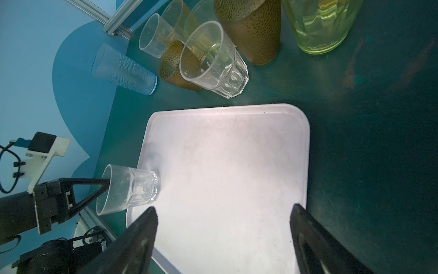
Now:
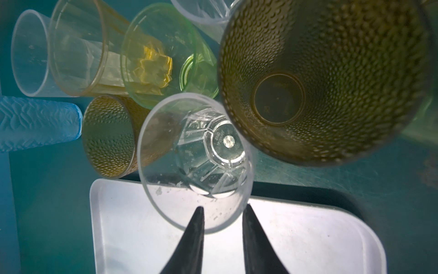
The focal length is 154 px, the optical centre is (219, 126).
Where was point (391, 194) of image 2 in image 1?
[324, 96]
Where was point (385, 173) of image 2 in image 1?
[321, 84]
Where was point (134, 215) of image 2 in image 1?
[167, 137]
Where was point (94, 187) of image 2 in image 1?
[151, 120]
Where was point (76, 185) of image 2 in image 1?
[140, 124]
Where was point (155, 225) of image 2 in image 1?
[178, 141]
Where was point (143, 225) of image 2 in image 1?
[171, 143]
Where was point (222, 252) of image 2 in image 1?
[214, 154]
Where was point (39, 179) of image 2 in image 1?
[122, 124]
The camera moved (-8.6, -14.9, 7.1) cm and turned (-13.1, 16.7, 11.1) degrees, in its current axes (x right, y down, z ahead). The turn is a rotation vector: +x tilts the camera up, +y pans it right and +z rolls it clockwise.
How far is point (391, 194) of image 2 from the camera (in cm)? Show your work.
In image 1: (324, 96)
Lens distortion: small
Without the rotation = (324, 96) rotated by (13.1, -16.7, -11.1) degrees = (263, 49)
Disparity in y = 49 − 194 = -145 px
Pixels from centre = 49 − 126 = -77 px
Depth = (focal length × move down − pixels from centre × move ahead) ÷ disparity = (154 × (-14.9) − (-77) × 7.1) ÷ (-145) = (-2294.6 − (-546.7)) ÷ (-145) = -1747.9 ÷ (-145) = 12.1 cm
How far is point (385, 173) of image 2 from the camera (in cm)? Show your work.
In image 1: (321, 84)
Lens distortion: small
Without the rotation = (321, 84) rotated by (13.1, -16.7, -11.1) degrees = (260, 37)
Disparity in y = 37 − 173 = -136 px
Pixels from centre = 37 − 126 = -89 px
Depth = (focal length × move down − pixels from centre × move ahead) ÷ disparity = (154 × (-14.9) − (-89) × 7.1) ÷ (-136) = (-2294.6 − (-631.9)) ÷ (-136) = -1662.7 ÷ (-136) = 12.2 cm
